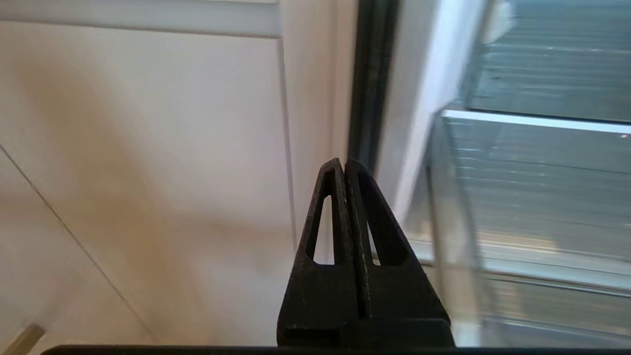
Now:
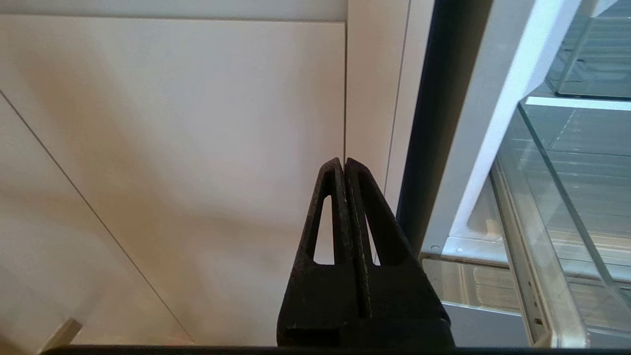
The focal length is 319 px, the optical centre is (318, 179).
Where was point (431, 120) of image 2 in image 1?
[363, 129]
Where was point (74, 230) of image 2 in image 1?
[34, 235]
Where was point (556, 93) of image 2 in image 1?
[467, 108]
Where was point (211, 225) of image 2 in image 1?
[169, 227]
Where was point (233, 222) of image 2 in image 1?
[190, 225]
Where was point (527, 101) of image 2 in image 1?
[444, 114]
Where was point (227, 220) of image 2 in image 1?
[184, 222]
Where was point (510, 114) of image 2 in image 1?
[428, 125]
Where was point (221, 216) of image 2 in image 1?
[177, 219]
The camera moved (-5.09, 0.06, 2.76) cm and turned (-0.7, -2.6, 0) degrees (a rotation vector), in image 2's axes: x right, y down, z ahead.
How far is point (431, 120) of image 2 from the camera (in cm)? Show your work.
Same point in image 1: (363, 129)
Lens distortion: small
Corrected for the turn = (363, 129) rotated by (0.7, 2.6, 0) degrees = (378, 125)
Parallax in x = 378 − 431 = -53 px
Pixels from centre = 378 − 318 = 60 px
Depth = (focal length × move right − pixels from centre × move ahead) ÷ parallax = (319 × (-5.09) − 60 × 2.76) ÷ (-53) = (-1623.71 − 165.6) ÷ (-53) = -1789.31 ÷ (-53) = 33.8 cm
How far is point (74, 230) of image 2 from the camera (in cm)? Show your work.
Same point in image 1: (34, 235)
Lens distortion: small
Corrected for the turn = (34, 235) rotated by (0.7, 2.6, 0) degrees = (59, 229)
Parallax in x = 59 − 74 = -15 px
Pixels from centre = 59 − 318 = -259 px
Depth = (focal length × move right − pixels from centre × move ahead) ÷ parallax = (319 × (-5.09) − (-259) × 2.76) ÷ (-15) = (-1623.71 − (-714.84)) ÷ (-15) = -908.87 ÷ (-15) = 60.6 cm
